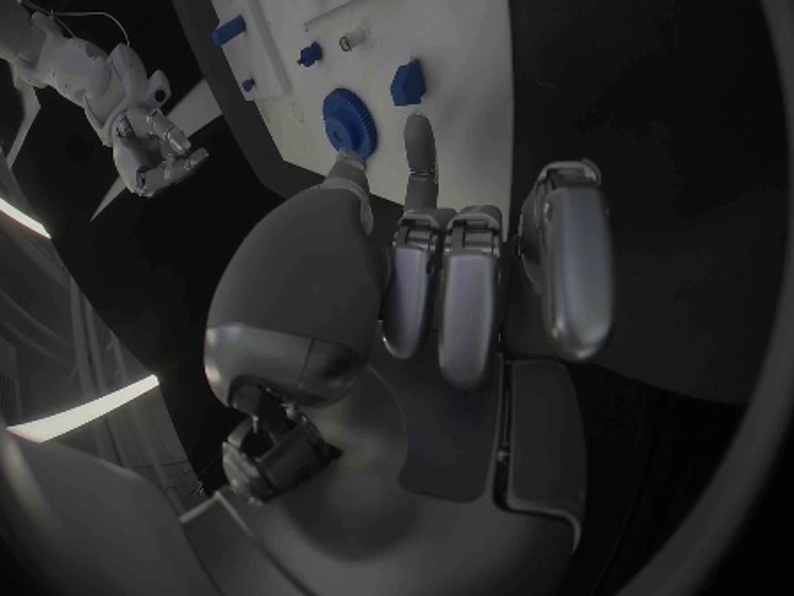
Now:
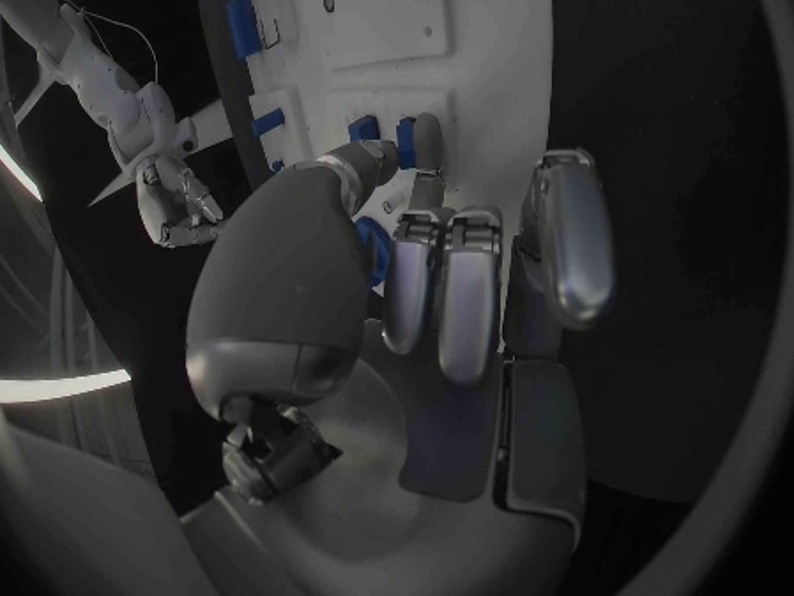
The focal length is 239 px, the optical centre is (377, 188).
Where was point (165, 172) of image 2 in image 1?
[135, 119]
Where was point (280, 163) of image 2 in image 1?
[251, 83]
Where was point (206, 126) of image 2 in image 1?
[193, 109]
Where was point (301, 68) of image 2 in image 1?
out of view
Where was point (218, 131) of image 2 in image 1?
[206, 111]
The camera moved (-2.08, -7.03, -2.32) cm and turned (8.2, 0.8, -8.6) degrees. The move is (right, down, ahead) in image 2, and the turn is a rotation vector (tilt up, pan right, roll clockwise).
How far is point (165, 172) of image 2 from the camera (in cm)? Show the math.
Same point in image 1: (135, 119)
Lens distortion: too large to triangulate
Depth by eye: about 24.7 cm
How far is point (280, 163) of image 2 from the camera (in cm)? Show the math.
Same point in image 1: (251, 83)
Lens distortion: too large to triangulate
Depth by eye: about 31.4 cm
